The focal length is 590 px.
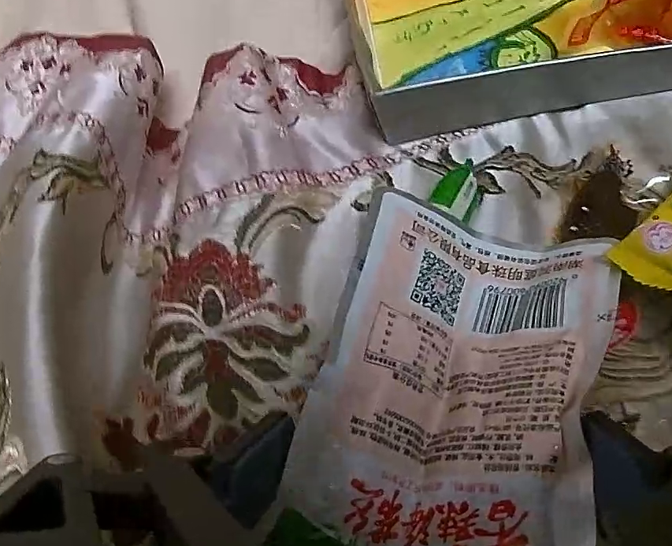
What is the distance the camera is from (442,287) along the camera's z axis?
18.6cm

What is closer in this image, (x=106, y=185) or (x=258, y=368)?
(x=258, y=368)

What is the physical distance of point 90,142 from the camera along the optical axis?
0.219 metres

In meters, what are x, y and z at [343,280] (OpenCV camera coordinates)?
(0.003, 0.003, 0.211)

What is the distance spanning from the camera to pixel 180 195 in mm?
243

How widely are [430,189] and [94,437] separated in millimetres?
159

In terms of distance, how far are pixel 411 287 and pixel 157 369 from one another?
0.303 feet

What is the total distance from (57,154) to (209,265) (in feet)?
0.249

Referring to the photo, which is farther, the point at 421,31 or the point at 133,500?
the point at 421,31

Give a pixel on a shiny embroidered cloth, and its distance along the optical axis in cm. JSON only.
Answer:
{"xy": [38, 225], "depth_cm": 18.4}

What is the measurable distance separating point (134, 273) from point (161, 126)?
0.303 feet

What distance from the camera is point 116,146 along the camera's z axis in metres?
0.237

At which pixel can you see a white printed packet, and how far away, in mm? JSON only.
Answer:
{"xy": [455, 366], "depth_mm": 172}

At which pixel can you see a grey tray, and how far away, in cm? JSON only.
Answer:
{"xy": [590, 91], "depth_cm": 23.1}

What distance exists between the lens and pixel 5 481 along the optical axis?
0.143 m

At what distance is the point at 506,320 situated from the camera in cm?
18.1

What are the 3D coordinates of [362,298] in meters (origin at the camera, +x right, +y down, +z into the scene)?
(0.008, 0.008, 0.178)

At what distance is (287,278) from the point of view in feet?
0.696

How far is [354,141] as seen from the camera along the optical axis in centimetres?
25.8

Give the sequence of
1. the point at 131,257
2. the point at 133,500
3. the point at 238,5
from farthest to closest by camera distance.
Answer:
the point at 238,5
the point at 131,257
the point at 133,500
